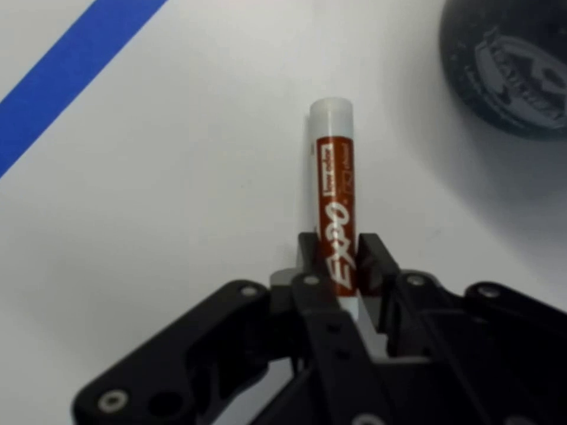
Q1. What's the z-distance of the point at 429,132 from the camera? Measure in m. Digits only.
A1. 0.200

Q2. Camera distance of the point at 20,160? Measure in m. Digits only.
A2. 0.197

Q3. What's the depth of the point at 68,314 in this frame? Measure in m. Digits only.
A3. 0.201

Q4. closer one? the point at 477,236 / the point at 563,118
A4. point at 563,118

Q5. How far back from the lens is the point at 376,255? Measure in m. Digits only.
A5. 0.147

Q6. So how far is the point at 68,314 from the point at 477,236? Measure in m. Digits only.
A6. 0.195

